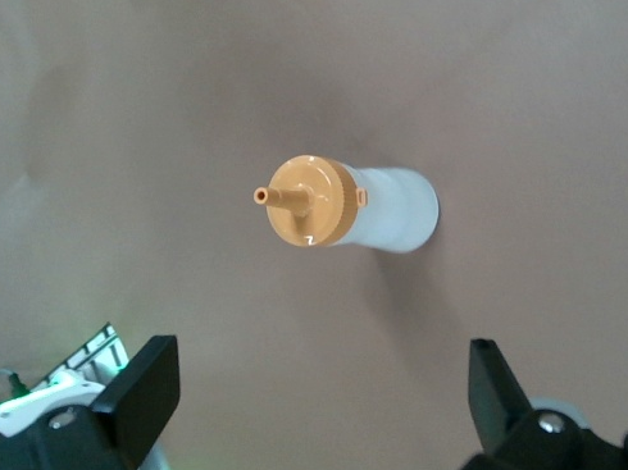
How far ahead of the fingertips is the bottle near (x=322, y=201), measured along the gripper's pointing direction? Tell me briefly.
Around 11.9 centimeters forward.
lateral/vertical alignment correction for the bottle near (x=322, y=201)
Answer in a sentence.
Correction is 1.0 centimeters left and 2.8 centimeters up.
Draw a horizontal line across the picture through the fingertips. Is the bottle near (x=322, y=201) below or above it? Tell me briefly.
The bottle near (x=322, y=201) appears above the fingertips in the picture.
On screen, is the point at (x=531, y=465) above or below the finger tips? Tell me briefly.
The point at (x=531, y=465) appears below the finger tips in the image.
